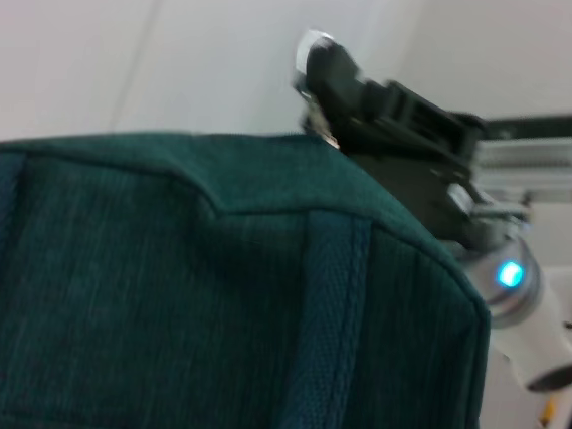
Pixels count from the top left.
Input: How far away does the spot at x=293, y=38 sit from the point where this was shot? In m, please. Roughly is fine. Leave out the unit.
Output: 0.85
Input: Report the depth value at the spot at x=502, y=78. In m, please. Roughly is fine. Leave out the unit.
Output: 1.41
Input: does the spot at x=268, y=45 sit further than 1.6 m away from the lens
Return a boolean.
Output: false
Input: What's the front-to-back distance from the spot at x=22, y=85 to the spot at x=119, y=115, relative to the camera? In m, please. Roughly is fine. Leave out the unit.
Output: 0.12
Input: How far from the camera would you say the spot at x=235, y=36 is? In m, please. Roughly is fine. Leave out the unit.
Output: 0.72
